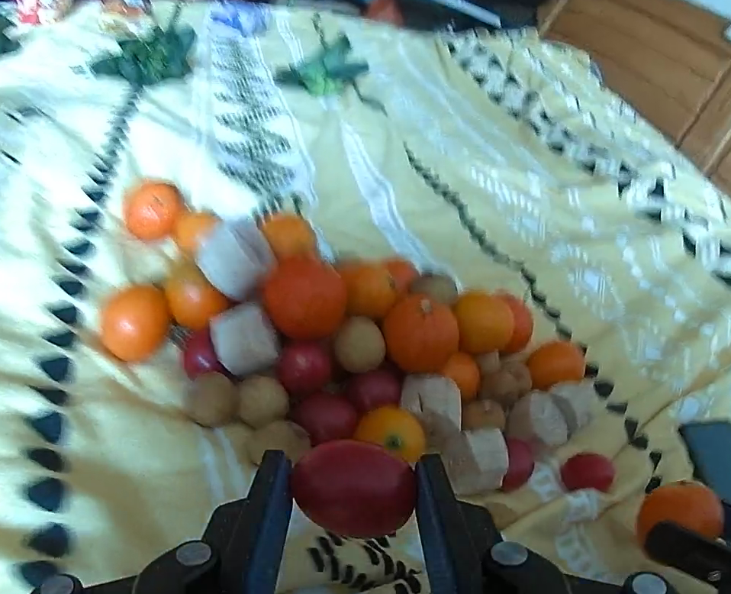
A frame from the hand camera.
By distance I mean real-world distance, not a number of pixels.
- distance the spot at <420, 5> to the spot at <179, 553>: 144.5 cm
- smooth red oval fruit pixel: <354, 496>
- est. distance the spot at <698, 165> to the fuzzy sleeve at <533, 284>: No fuzzy sleeve in view
